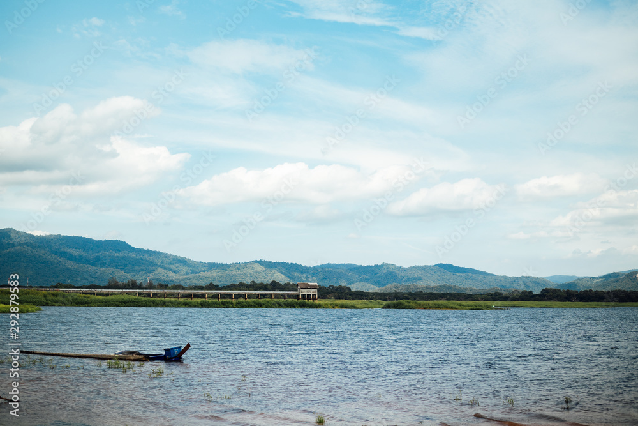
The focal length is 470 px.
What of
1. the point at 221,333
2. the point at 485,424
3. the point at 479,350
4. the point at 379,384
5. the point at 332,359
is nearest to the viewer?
the point at 485,424

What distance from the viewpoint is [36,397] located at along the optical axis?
28.5 m

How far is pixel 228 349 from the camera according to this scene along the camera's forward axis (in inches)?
2158

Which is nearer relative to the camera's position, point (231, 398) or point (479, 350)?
point (231, 398)

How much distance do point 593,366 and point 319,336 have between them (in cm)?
3952

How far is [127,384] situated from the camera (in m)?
33.1

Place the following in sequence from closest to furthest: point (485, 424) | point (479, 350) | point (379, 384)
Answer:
point (485, 424) → point (379, 384) → point (479, 350)

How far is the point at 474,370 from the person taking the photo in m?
42.6

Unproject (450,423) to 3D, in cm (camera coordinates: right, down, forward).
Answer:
(703, 1129, 2520)

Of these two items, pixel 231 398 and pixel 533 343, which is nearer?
pixel 231 398

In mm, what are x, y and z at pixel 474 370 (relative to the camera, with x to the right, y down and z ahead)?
(14187, 14333, 42938)

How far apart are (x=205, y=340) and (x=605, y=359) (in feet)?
157

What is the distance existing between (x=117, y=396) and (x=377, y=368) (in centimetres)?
2303

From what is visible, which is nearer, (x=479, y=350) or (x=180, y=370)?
(x=180, y=370)

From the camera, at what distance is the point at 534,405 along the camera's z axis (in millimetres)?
29391

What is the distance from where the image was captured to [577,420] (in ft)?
84.9

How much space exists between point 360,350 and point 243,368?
18766mm

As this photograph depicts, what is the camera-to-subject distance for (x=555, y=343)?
65312mm

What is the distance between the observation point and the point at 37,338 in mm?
58438

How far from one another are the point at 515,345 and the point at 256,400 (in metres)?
45.3

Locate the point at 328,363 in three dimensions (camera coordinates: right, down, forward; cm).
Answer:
(97, 1467, 4600)

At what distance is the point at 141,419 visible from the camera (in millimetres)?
24797

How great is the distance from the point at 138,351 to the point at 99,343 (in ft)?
41.2
